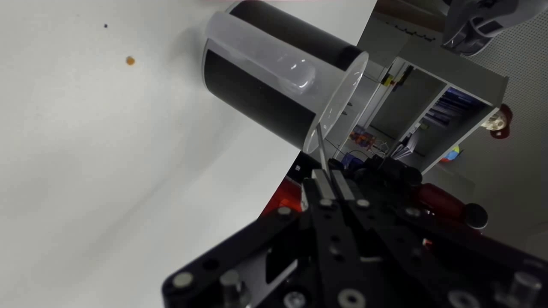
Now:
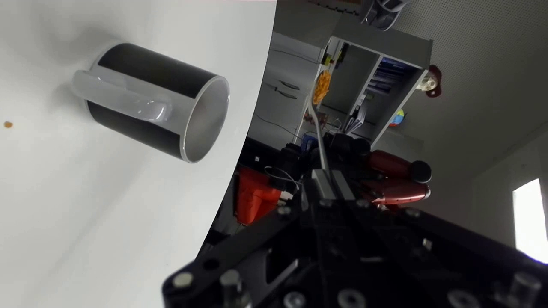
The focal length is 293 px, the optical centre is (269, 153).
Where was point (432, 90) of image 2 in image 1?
[498, 131]
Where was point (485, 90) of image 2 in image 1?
out of view
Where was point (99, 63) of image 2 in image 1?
[231, 12]
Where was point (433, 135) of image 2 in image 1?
[488, 179]
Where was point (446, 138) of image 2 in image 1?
[502, 185]
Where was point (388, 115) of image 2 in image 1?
[441, 149]
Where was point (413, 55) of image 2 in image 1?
[484, 90]
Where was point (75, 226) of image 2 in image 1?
[151, 200]
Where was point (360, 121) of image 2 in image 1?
[409, 150]
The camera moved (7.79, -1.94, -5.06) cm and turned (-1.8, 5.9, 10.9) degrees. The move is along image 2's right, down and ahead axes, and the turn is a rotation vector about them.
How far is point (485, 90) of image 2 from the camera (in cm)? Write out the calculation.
Match in image 1: out of view, so can't triangulate
Depth by eye ~ 257.6 cm
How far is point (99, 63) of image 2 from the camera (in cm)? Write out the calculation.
Match in image 1: (231, 12)
Lens distortion: small
With the camera's turn undone = (231, 12) rotated by (1.8, -5.9, -10.9) degrees = (171, 10)
Disparity in x = 171 - 99 = 72 px
Pixels from centre = 171 - 269 = -98 px
Depth = (focal length * move right - pixels from centre * move ahead) / disparity = (293 * 7.79 - (-98) * (-5.06)) / 72 = (2282.47 - 495.88) / 72 = 1786.59 / 72 = 24.8 cm
